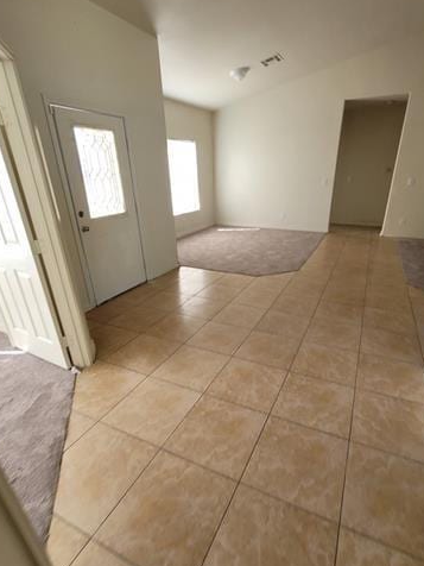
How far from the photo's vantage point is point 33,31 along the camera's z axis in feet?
8.24

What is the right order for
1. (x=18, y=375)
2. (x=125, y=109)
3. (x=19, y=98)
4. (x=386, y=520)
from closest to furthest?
(x=386, y=520) < (x=19, y=98) < (x=18, y=375) < (x=125, y=109)

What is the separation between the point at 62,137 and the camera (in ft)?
9.37

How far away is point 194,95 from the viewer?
5967 millimetres

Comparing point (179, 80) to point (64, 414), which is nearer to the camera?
point (64, 414)

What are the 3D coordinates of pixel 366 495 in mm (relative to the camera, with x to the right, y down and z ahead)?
(737, 1013, 1264)

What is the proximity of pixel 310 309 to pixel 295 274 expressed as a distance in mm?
1171

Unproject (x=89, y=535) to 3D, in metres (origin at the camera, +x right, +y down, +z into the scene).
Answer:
(-0.53, 1.10, 1.23)

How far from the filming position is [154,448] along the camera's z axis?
1.59m

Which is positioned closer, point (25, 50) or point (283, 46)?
point (25, 50)

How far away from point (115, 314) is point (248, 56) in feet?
14.0

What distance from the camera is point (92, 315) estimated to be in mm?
3206

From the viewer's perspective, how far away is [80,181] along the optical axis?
10.1 feet

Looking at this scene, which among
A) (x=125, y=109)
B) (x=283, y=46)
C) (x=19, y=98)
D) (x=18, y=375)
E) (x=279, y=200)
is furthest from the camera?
(x=279, y=200)

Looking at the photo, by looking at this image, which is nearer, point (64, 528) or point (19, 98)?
point (64, 528)

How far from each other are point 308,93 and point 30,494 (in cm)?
719

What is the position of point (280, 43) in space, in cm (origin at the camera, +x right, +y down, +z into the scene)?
(100, -339, 432)

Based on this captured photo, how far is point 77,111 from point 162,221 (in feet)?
5.14

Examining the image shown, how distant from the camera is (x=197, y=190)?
721 centimetres

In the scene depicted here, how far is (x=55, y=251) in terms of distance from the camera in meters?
2.05

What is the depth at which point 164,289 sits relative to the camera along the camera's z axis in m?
3.82

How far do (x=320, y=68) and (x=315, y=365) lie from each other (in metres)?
5.97

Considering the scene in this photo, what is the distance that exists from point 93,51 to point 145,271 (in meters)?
2.30
